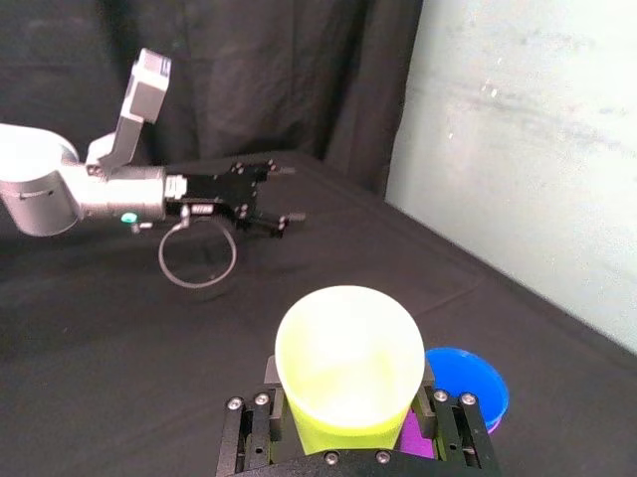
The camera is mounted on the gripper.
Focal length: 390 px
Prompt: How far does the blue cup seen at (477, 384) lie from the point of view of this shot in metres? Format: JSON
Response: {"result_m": 0.285}

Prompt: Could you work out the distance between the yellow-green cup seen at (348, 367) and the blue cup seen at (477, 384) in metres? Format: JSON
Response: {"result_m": 0.149}

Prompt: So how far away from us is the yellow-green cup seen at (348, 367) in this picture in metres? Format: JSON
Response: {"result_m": 0.184}

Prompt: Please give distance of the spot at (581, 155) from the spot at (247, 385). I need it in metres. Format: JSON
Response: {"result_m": 0.661}

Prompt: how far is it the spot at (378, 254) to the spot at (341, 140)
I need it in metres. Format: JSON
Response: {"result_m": 0.501}

